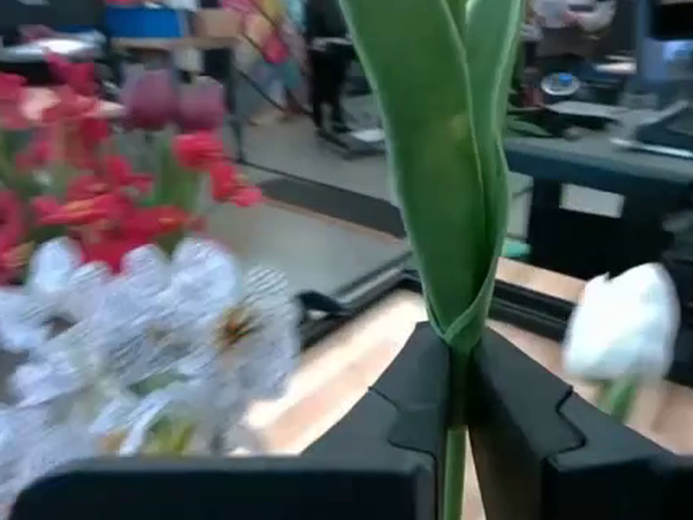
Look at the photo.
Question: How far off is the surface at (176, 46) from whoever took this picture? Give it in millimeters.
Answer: 3544mm

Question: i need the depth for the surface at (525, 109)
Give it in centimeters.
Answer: 106.4cm

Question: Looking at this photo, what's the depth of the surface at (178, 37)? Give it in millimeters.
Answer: 3443mm

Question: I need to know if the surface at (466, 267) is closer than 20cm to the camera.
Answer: yes

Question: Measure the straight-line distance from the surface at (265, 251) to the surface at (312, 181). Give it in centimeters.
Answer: 126.5cm

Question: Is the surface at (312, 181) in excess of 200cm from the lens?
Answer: yes

